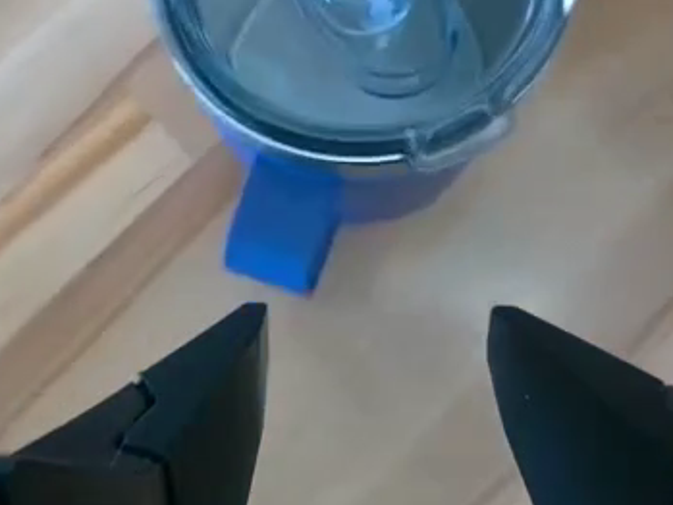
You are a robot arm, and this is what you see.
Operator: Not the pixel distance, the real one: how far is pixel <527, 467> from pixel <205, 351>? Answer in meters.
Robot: Approx. 0.049 m
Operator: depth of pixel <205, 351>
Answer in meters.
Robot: Approx. 0.085 m
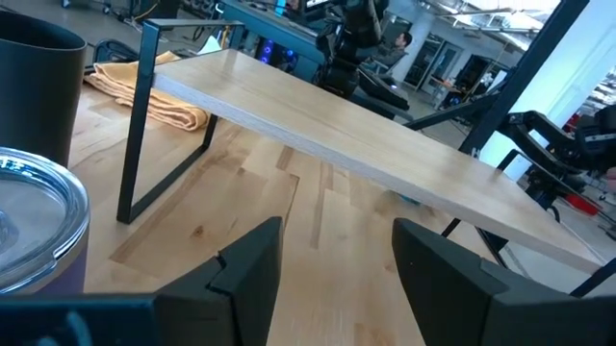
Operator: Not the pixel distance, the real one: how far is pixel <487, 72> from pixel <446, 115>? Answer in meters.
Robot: Approx. 2.895 m
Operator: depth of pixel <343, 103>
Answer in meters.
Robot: Approx. 0.389 m
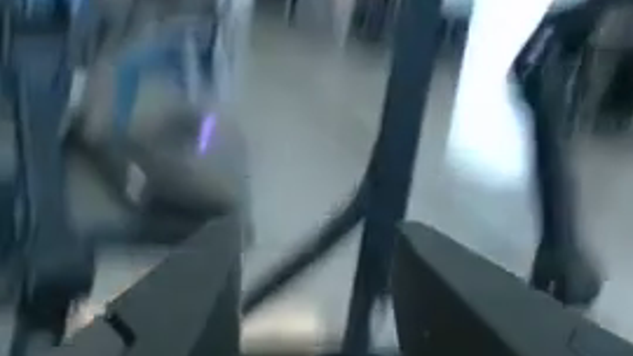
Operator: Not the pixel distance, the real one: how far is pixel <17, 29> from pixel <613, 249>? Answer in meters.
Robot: Approx. 3.289 m
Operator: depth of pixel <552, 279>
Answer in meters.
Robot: Approx. 0.939 m
